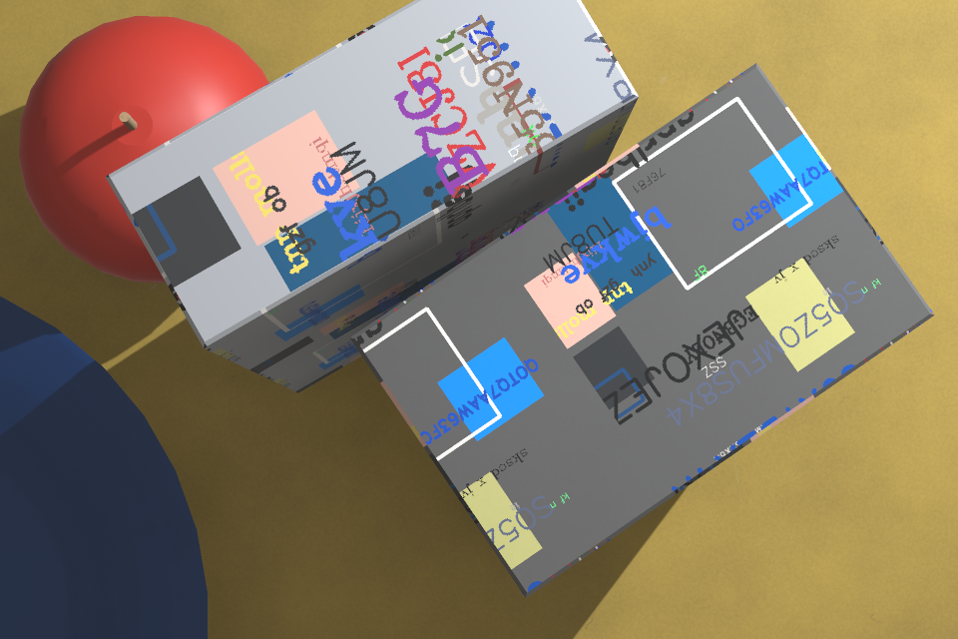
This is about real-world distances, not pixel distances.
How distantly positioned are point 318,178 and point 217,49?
0.477 feet

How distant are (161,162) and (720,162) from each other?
0.351 feet

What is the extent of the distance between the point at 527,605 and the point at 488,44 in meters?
0.22

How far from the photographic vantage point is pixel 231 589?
478 millimetres

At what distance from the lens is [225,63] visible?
1.431 ft

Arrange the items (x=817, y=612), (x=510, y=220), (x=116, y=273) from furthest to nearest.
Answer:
(x=817, y=612) > (x=116, y=273) > (x=510, y=220)

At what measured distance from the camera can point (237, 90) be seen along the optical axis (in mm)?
434

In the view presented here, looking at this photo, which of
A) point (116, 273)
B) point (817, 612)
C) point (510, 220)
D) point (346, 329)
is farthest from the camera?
point (817, 612)

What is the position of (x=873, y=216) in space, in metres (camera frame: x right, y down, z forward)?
(0.114, -0.030, 0.490)

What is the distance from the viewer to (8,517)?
475 mm

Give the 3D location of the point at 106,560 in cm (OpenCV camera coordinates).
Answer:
(-10.3, 6.7, 46.9)

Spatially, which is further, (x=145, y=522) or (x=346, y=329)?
(x=145, y=522)

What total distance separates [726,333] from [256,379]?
19.4 centimetres

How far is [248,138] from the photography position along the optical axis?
30.5 centimetres

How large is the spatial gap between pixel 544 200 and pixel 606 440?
0.07 meters

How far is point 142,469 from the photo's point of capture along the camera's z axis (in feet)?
1.51

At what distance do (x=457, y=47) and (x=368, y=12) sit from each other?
0.19 meters

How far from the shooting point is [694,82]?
492 mm

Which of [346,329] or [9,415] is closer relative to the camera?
[346,329]

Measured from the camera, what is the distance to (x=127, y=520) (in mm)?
464

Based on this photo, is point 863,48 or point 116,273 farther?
point 863,48

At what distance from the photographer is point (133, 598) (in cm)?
46.4

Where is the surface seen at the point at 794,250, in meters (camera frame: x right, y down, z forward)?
(0.061, -0.013, 0.327)
